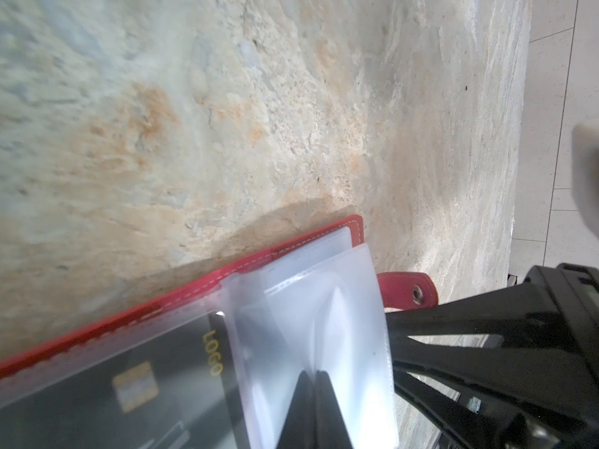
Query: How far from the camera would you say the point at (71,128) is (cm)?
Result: 6 cm
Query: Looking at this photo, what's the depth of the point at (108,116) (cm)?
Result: 7 cm
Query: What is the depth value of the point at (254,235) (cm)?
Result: 10 cm
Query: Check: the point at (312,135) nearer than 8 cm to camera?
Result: no
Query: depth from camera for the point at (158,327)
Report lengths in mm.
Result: 76 mm
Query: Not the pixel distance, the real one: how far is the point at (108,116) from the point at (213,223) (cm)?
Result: 4 cm
